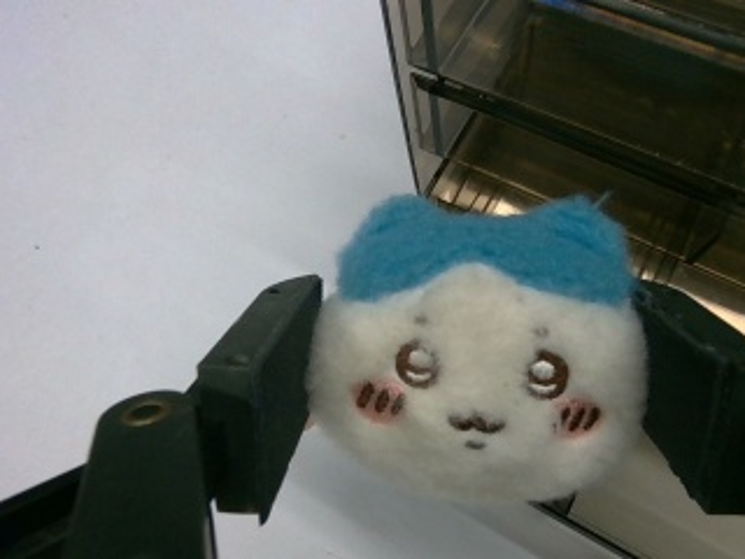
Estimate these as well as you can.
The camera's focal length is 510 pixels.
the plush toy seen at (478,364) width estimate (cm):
5
